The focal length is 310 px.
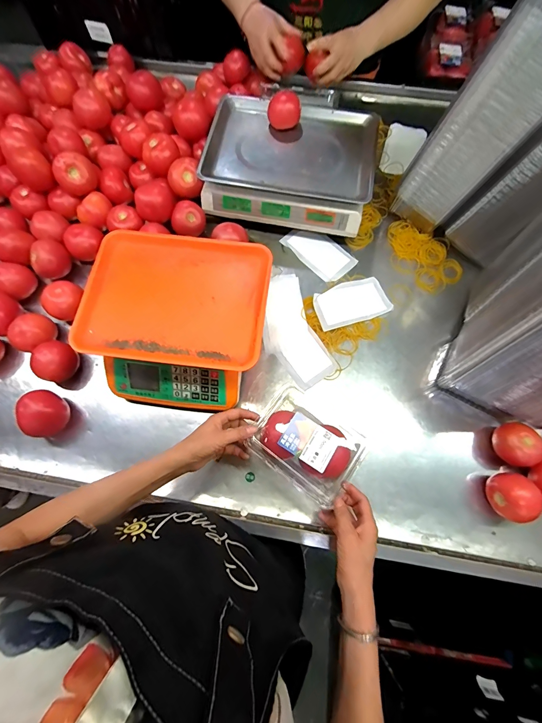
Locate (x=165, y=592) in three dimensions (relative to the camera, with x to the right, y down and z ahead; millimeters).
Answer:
(-88, 192, 260)

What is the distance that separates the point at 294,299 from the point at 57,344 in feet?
1.51

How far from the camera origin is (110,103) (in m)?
0.75

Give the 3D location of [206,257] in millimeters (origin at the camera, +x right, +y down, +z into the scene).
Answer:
(-115, -184, 553)

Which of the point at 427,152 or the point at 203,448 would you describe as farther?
the point at 427,152

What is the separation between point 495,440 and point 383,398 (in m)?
0.20

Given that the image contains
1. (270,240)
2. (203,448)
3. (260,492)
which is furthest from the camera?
(270,240)

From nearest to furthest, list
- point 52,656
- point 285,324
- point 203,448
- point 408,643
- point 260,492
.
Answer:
point 52,656 → point 203,448 → point 260,492 → point 285,324 → point 408,643

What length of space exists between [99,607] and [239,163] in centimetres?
71.6

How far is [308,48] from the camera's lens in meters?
0.67

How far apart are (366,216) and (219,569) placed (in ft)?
2.37

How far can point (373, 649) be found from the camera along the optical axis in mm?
365

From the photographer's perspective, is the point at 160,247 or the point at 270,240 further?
the point at 270,240

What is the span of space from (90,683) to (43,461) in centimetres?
47.4

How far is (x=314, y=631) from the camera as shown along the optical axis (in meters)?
1.18

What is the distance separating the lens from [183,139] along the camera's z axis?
715 millimetres

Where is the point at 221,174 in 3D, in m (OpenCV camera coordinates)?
(-0.099, -0.372, 0.625)

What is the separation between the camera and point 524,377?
44.6cm

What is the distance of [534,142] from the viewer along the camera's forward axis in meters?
0.47

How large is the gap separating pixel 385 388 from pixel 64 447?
1.979 feet

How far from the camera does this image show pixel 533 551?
1.673 ft

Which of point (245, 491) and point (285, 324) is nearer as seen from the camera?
point (245, 491)

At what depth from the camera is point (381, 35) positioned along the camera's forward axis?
70.8cm
